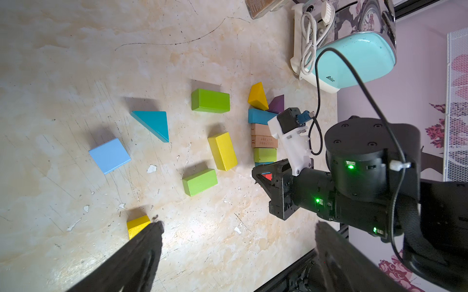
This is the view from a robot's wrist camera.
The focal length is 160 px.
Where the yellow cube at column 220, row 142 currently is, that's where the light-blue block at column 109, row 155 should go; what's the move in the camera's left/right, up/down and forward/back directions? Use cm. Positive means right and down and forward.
(+11.8, -1.3, +9.3)
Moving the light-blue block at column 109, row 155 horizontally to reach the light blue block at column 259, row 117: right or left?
right
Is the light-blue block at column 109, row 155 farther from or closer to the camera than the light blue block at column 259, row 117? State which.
closer
